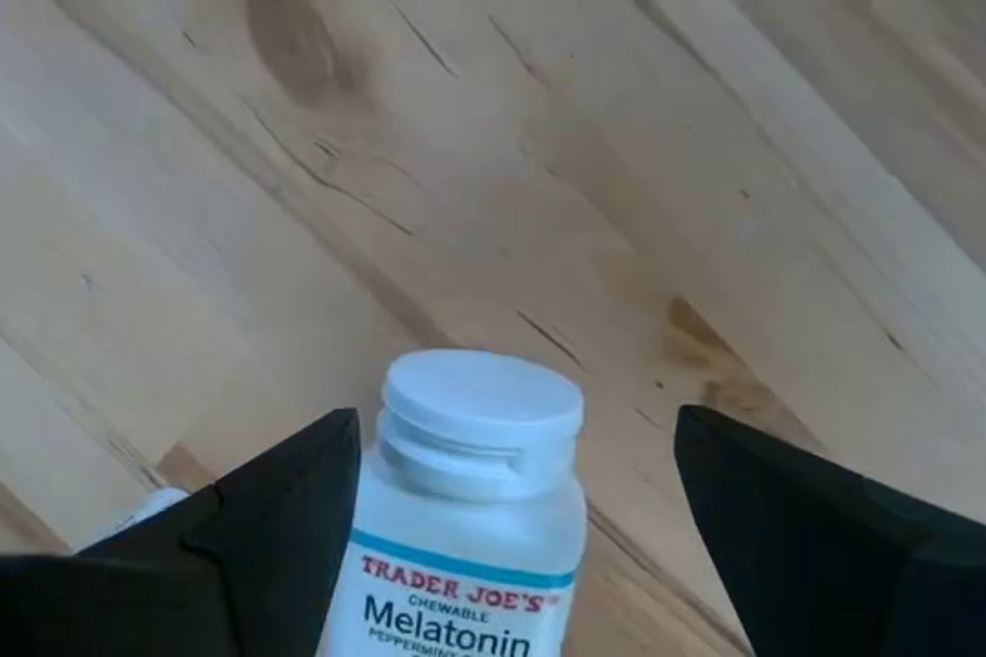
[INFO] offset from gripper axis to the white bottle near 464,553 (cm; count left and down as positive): [1, 2]
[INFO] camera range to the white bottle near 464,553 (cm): 11
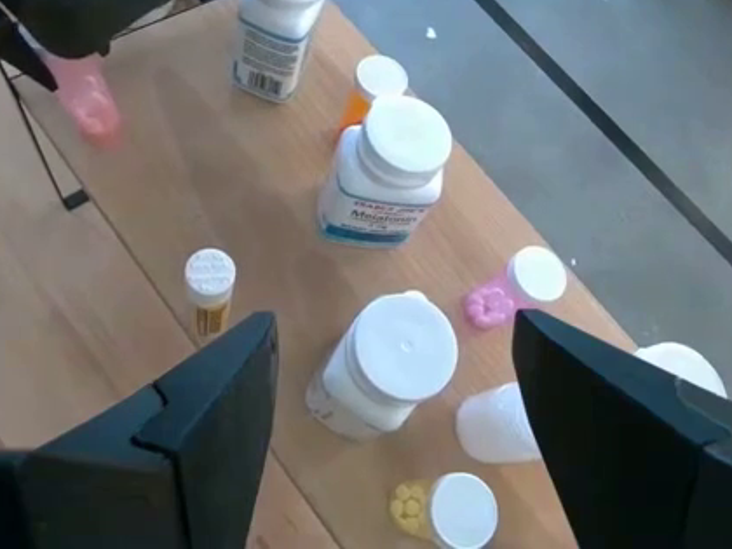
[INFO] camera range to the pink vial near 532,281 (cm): 25
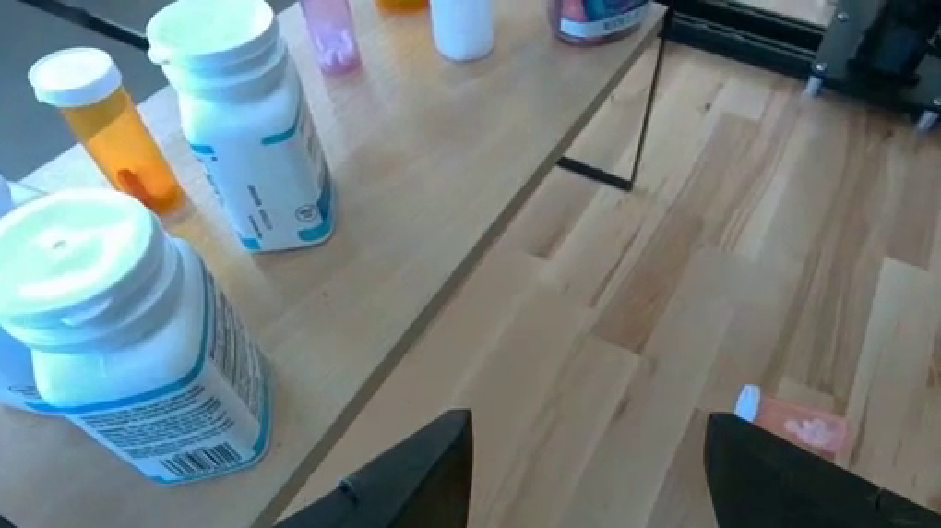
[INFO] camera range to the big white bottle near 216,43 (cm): 18
